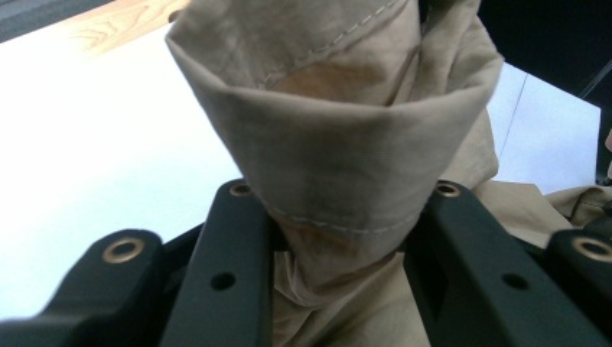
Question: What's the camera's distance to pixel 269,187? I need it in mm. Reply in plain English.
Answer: From the lens, pixel 269,187 is about 63 mm away.

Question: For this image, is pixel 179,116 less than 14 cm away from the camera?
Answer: no

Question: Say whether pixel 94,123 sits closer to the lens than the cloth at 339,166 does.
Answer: no

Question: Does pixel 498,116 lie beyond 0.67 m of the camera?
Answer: no

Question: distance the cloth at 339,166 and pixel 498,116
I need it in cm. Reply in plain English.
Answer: In the real scene, the cloth at 339,166 and pixel 498,116 are separated by 40.4 cm, point to point.

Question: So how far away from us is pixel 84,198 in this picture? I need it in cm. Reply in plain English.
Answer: Along the camera's viewing axis, pixel 84,198 is 22.9 cm out.

